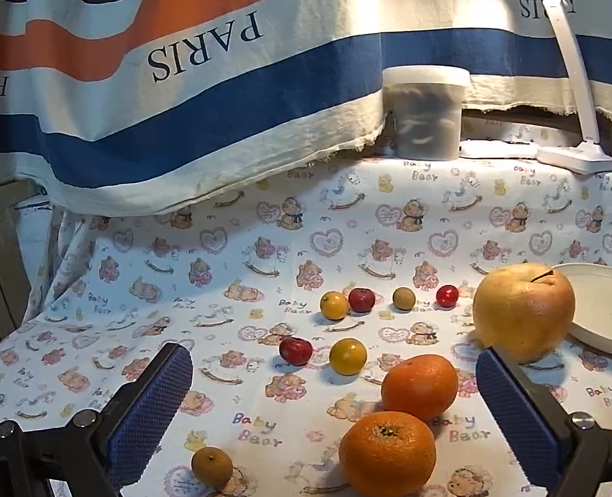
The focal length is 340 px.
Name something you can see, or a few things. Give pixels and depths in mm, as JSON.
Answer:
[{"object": "lit white desk lamp", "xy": [575, 154], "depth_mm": 303}, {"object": "striped towel", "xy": [223, 47], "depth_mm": 289}, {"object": "small brown fruit", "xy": [212, 468], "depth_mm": 145}, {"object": "large yellow apple", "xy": [524, 311], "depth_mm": 197}, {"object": "lidded plastic tub", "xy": [425, 112], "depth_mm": 328}]

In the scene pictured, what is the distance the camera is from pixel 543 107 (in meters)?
0.383

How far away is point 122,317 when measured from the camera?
37.1 centimetres

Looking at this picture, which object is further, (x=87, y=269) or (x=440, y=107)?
(x=87, y=269)

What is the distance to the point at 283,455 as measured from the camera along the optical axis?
17.4 cm

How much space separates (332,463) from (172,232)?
31.5 centimetres

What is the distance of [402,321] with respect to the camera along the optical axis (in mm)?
311

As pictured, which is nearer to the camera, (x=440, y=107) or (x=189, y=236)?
(x=440, y=107)

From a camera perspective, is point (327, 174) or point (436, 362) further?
point (327, 174)

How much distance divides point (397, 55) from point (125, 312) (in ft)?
1.548

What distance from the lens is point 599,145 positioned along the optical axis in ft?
1.078

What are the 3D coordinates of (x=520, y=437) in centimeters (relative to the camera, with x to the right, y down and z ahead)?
(5.6, 5.1, 6.6)

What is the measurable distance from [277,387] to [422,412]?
109 millimetres

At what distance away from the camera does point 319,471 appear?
0.530 feet

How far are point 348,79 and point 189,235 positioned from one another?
0.818ft

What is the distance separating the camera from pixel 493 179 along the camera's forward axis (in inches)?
12.73

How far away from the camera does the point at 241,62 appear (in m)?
0.292

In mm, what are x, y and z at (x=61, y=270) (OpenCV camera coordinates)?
(-343, 30, 379)
